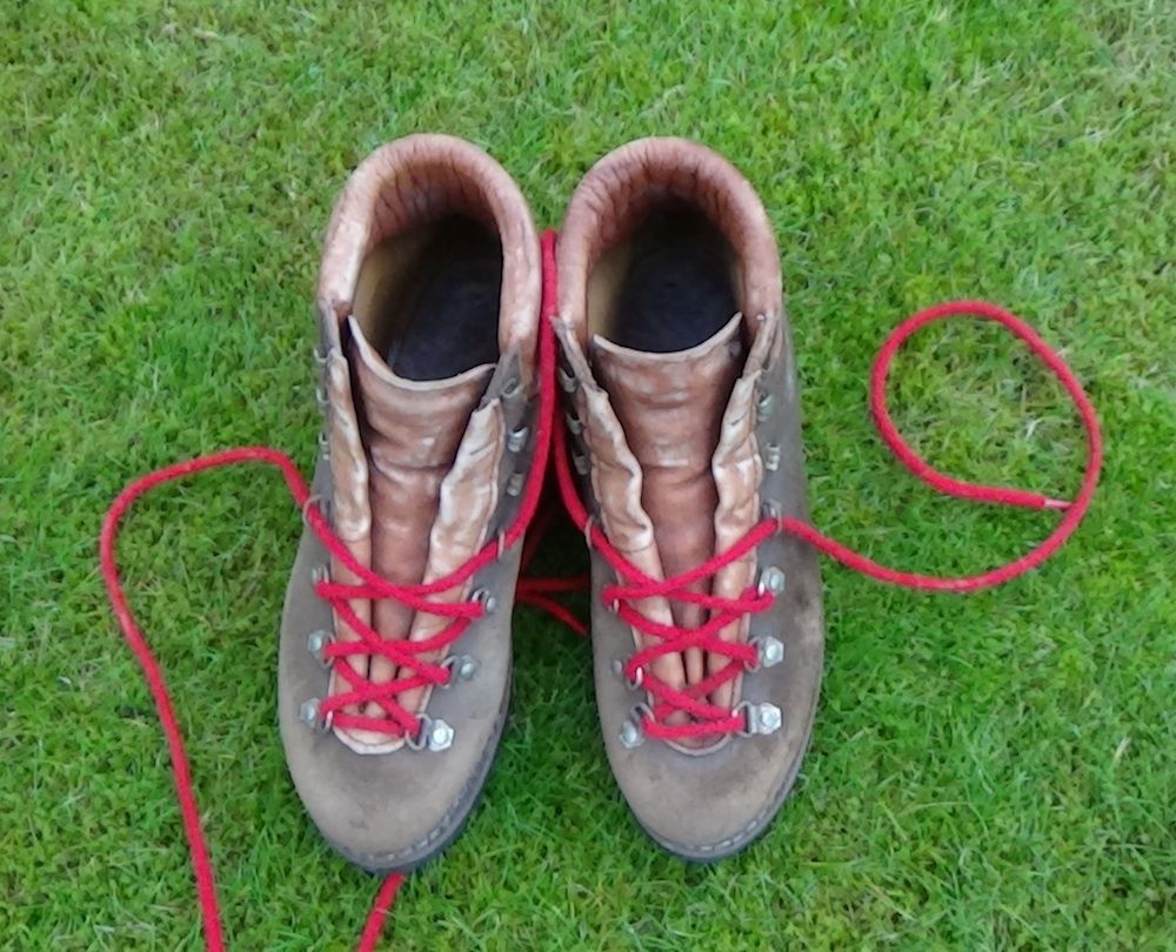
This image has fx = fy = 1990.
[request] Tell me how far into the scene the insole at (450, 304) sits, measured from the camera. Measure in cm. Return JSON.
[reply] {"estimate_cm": 82.3}
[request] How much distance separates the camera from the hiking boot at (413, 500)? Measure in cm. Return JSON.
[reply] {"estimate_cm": 76.7}
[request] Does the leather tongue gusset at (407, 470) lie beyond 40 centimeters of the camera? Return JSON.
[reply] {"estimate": true}
